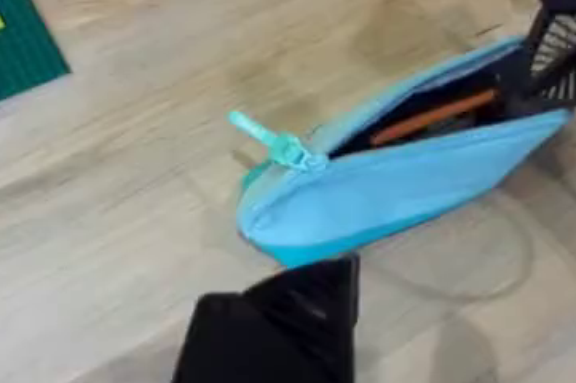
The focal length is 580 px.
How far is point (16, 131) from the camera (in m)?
0.40
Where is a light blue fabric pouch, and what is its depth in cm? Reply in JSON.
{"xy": [329, 198], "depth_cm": 35.6}
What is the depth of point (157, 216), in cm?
40.0
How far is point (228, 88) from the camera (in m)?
0.43
